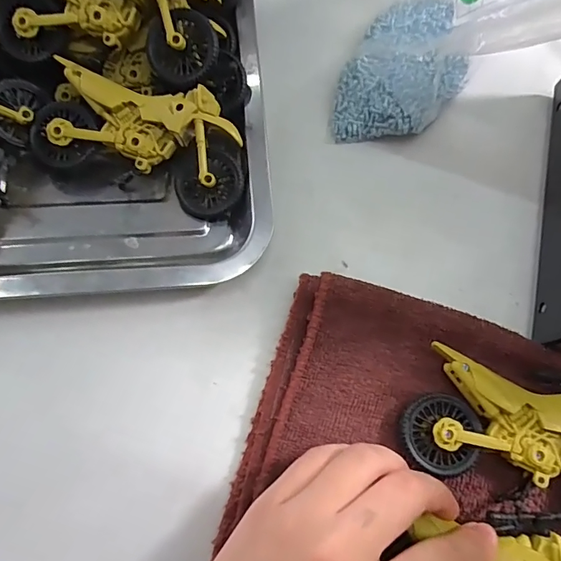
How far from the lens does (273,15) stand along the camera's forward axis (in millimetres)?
291

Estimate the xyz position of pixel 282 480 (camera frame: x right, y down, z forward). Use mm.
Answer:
(1, 85, 190)

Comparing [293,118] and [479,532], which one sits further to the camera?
[293,118]

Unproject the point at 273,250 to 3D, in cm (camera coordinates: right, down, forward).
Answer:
(-0.4, -1.7, 24.9)

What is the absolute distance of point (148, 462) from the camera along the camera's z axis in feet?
0.730

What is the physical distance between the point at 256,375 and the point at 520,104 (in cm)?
25.0

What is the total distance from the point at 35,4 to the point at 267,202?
0.160 meters

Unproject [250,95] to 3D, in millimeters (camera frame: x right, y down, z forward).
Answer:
(-18, -109, 266)

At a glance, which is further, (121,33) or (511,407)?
(121,33)

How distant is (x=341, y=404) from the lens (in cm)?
22.5

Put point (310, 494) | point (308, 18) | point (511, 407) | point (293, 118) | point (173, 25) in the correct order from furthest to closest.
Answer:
point (308, 18) → point (293, 118) → point (173, 25) → point (511, 407) → point (310, 494)

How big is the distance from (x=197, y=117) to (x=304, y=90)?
0.264 ft

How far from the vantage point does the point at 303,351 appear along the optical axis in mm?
227

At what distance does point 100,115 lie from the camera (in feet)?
0.802

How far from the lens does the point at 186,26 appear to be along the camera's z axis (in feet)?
0.797

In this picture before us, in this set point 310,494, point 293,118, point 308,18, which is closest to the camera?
point 310,494

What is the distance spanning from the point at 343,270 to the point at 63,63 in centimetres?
19.0

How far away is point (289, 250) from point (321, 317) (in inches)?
1.73

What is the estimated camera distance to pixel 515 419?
21.4cm

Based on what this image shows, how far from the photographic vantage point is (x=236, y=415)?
0.226m

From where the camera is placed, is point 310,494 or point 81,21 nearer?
point 310,494

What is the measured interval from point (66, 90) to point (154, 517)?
0.233 metres

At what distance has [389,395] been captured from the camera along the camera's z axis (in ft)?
0.746
